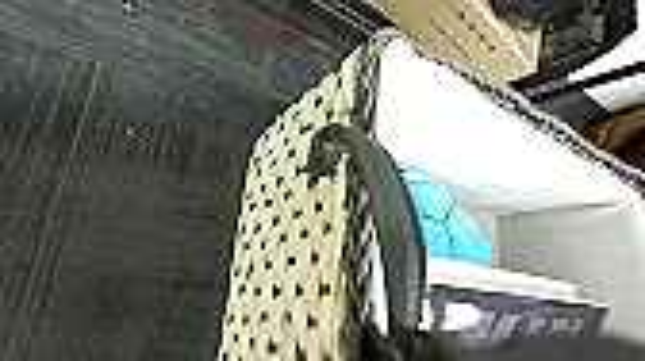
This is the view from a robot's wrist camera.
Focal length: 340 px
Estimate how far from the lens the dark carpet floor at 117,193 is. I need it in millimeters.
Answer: 569 mm.
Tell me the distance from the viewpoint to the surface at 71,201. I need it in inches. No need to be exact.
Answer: 21 in.
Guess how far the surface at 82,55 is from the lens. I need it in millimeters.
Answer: 564 mm.
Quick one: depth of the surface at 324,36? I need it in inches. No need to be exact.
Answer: 34 in.
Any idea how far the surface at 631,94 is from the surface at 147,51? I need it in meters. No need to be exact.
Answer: 1.81 m.
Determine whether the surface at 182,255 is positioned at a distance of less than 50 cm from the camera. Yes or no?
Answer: No.
